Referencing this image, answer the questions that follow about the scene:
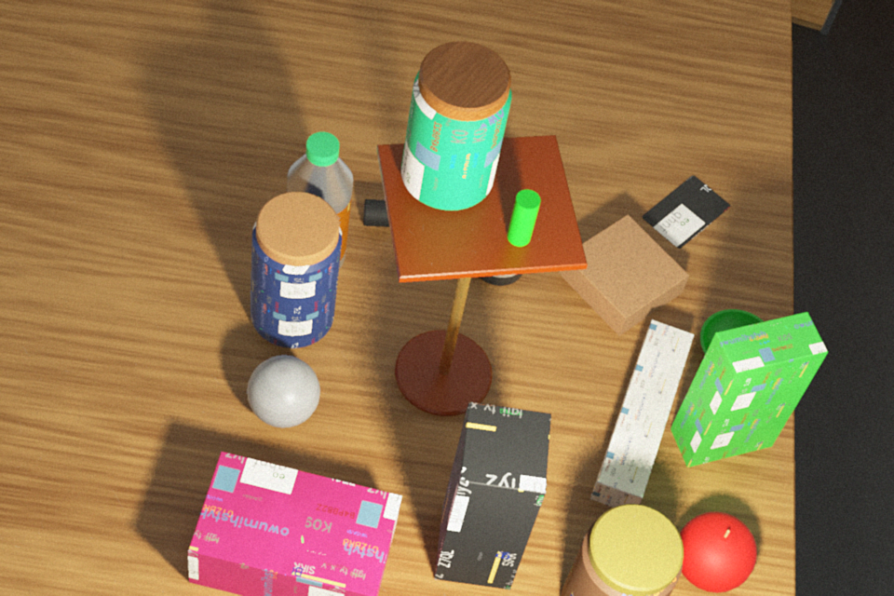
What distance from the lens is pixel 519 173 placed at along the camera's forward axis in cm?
137.2

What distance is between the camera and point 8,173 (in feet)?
5.424

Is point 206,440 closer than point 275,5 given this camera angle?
Yes

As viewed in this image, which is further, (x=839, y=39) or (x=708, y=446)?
(x=839, y=39)

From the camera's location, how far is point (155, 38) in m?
1.771

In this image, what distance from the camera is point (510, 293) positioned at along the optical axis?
164.3 centimetres

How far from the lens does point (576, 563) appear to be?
1389 mm

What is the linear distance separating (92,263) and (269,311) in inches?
7.98

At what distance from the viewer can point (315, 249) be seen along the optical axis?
1.459 m

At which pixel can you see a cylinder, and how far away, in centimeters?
(523, 217), 129.8 centimeters

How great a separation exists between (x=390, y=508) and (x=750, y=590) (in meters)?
0.343

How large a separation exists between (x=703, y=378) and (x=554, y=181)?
244 mm

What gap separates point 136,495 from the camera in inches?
58.15

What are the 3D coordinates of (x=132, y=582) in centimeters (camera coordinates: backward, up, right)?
(-143.2, -24.8, -27.4)

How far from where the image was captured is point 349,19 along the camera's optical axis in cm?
181.9

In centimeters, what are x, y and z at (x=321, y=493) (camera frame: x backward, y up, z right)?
(-142.4, -16.9, -10.9)

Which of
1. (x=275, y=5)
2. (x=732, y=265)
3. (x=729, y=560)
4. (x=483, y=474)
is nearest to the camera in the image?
(x=483, y=474)

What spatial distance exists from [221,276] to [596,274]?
1.214 ft
